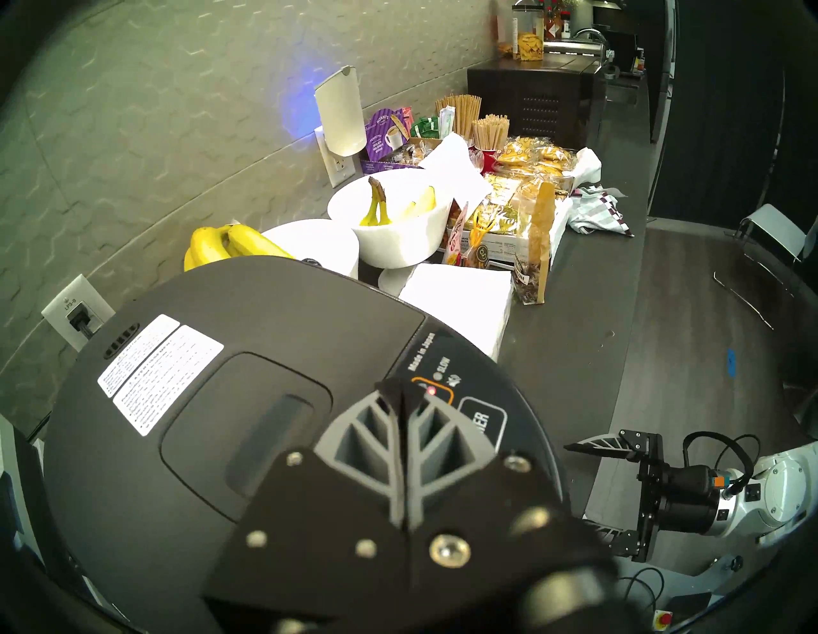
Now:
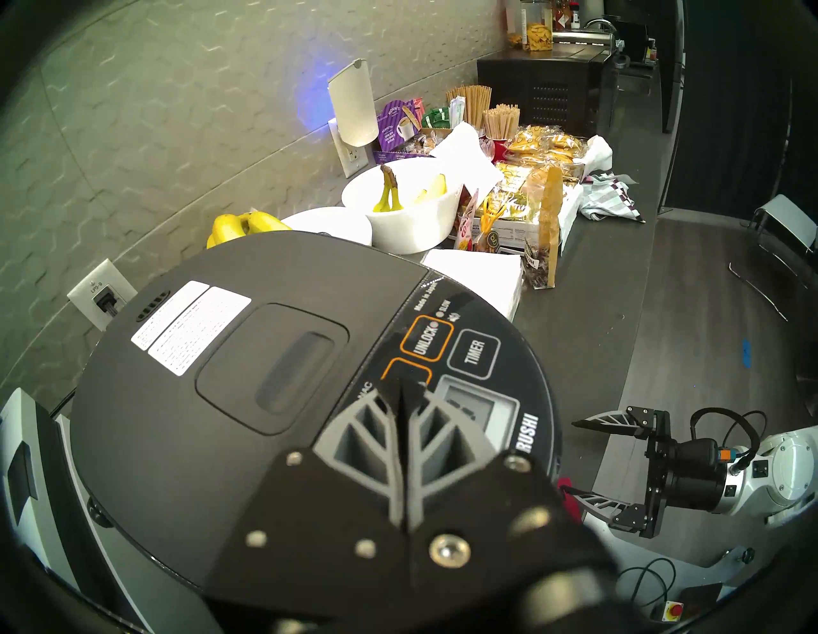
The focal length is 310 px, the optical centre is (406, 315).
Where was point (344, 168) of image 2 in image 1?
[330, 178]
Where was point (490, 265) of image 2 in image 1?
[481, 281]
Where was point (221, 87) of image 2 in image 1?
[203, 93]
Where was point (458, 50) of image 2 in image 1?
[448, 59]
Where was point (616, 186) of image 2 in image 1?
[605, 199]
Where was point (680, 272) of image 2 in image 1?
[664, 281]
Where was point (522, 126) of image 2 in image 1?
[511, 137]
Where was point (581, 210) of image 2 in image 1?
[570, 223]
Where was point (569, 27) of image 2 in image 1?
[559, 37]
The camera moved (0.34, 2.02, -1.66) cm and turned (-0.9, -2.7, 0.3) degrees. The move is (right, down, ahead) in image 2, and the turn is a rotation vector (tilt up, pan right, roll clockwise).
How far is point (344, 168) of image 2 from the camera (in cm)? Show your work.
In image 1: (330, 178)
Lens distortion: small
With the camera's turn undone = (330, 178) rotated by (0.9, 2.7, -0.3) degrees = (344, 174)
Parallax in y = 174 - 168 = 6 px, too small to triangulate
Depth ≈ 63.3 cm
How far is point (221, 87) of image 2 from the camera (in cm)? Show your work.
In image 1: (203, 93)
Lens distortion: too large to triangulate
Depth ≈ 39.0 cm
